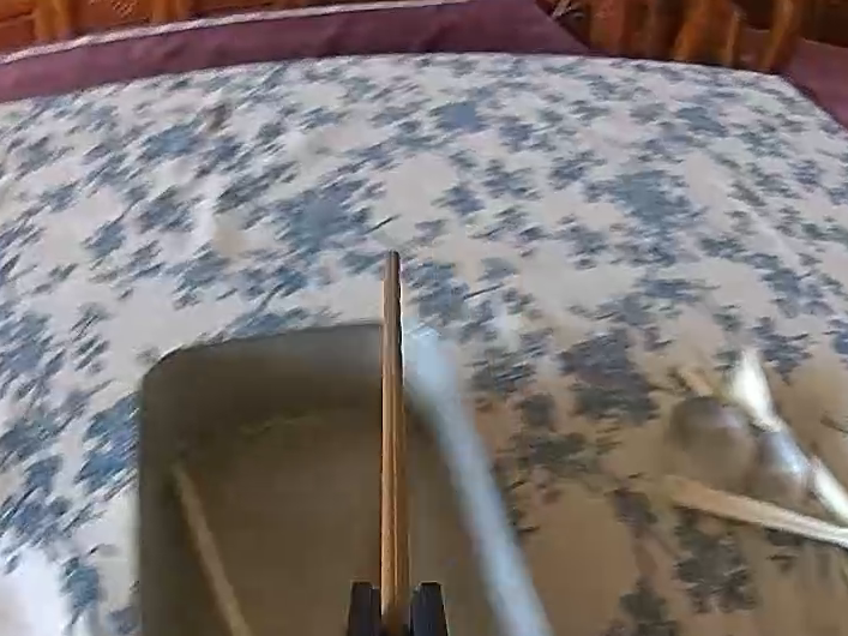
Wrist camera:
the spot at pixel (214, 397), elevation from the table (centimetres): 2.8
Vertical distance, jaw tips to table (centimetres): 13.3
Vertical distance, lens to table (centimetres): 25.3
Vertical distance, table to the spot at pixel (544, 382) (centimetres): 0.0
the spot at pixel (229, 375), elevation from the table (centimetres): 3.8
